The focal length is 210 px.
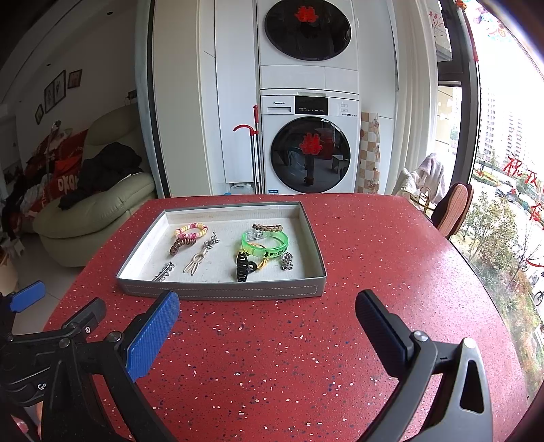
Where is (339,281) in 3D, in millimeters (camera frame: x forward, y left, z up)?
(278, -104, -69)

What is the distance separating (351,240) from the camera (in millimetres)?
358

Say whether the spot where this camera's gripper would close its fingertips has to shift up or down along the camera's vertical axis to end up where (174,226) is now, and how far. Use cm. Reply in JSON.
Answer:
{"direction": "up", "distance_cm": 4.8}

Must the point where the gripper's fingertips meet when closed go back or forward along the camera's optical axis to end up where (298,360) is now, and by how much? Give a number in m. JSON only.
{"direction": "forward", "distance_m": 0.057}

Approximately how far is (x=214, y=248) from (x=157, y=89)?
0.98 meters

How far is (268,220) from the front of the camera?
0.42 metres

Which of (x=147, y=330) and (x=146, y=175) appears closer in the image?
(x=147, y=330)

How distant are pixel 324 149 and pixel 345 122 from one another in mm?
219

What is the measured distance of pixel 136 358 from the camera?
2.11 inches

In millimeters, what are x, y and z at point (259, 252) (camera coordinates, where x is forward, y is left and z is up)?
(304, 10, -29)

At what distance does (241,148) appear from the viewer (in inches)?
49.07

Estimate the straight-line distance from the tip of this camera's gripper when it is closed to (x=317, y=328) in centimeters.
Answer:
13.0

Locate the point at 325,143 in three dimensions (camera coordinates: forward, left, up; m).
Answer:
(1.151, -0.356, 0.535)

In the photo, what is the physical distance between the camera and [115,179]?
0.96 meters

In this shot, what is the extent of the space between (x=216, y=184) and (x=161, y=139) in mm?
422

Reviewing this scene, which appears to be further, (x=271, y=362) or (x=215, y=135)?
(x=215, y=135)

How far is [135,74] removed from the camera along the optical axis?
723mm

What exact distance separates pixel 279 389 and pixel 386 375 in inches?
4.47

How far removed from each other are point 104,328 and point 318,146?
1.28 m

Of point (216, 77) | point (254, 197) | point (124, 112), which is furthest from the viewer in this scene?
point (124, 112)

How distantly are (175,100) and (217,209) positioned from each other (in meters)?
0.80

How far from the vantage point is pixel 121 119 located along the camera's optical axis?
1.14 meters

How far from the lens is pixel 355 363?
174mm

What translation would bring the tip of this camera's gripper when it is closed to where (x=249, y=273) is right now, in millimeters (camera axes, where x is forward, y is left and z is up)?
(165, 25, -22)

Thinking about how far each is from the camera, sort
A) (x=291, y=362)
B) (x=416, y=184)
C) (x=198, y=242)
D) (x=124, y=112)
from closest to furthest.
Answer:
(x=291, y=362)
(x=198, y=242)
(x=416, y=184)
(x=124, y=112)

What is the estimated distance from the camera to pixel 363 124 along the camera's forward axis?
1.11 meters

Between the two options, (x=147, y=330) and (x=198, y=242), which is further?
(x=198, y=242)
